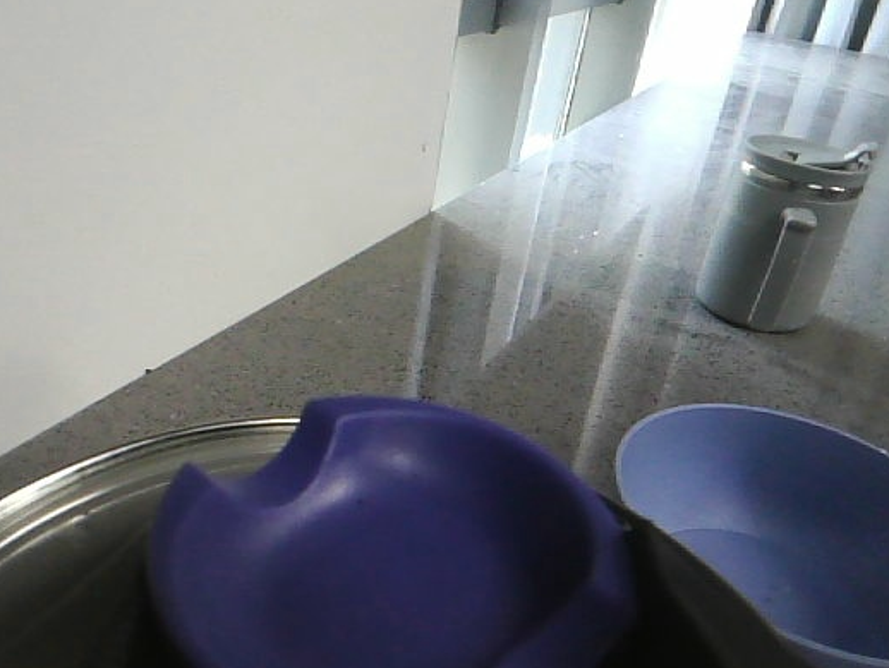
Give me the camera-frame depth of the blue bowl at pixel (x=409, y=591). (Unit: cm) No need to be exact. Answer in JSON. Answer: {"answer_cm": 11}
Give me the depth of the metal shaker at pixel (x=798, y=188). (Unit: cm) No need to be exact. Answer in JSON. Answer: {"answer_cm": 57}
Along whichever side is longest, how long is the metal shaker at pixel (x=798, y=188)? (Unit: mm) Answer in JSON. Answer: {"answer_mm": 136}
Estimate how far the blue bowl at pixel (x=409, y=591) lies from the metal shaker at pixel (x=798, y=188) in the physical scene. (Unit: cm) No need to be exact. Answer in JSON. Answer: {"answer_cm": 55}
